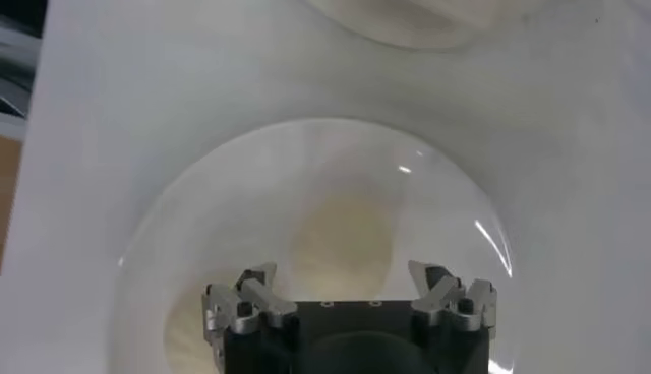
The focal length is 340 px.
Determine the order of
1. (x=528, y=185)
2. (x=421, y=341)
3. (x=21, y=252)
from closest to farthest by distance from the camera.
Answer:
(x=421, y=341) < (x=21, y=252) < (x=528, y=185)

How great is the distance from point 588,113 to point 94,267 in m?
0.427

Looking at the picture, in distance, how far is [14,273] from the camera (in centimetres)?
23.7

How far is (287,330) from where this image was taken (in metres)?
0.147

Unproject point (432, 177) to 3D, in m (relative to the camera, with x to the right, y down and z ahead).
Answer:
(0.083, -0.013, 0.265)

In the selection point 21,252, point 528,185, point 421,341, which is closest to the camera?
point 421,341

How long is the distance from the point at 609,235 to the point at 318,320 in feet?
0.994

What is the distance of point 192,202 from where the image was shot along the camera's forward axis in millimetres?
236

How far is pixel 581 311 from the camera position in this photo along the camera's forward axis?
30.0cm

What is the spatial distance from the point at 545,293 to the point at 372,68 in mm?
247

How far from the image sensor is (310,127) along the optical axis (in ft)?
0.806

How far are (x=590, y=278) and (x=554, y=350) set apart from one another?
72 millimetres

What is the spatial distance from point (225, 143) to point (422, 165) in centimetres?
14.9

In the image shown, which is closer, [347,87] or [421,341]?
[421,341]

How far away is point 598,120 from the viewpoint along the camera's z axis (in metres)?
0.298

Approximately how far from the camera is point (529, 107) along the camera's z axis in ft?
0.943

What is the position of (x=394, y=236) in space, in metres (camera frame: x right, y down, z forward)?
(0.053, 0.034, 0.269)

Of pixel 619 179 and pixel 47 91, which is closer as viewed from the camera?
pixel 47 91

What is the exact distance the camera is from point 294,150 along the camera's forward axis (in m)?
0.246

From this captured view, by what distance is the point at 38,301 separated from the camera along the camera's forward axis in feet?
0.785

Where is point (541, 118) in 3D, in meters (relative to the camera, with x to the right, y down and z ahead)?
(0.186, -0.065, 0.290)

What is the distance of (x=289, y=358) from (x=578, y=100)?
0.323 meters

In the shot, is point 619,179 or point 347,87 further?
point 619,179
